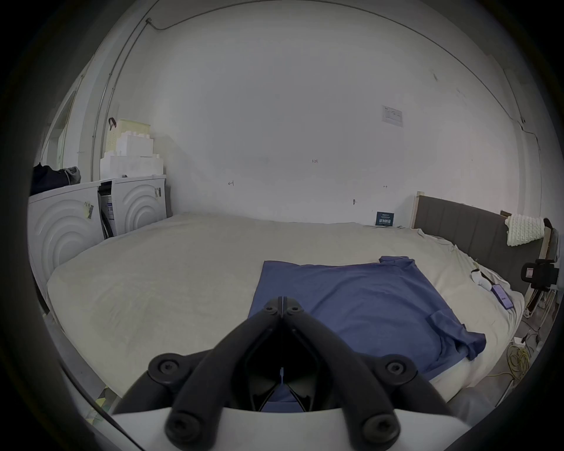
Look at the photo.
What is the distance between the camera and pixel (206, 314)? 12.7 in
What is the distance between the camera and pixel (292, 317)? 3.2 in
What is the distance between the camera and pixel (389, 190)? 46.4 in
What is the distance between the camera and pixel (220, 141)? 45.9 in
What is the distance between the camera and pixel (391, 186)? 46.0 in
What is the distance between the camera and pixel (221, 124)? 44.4 in
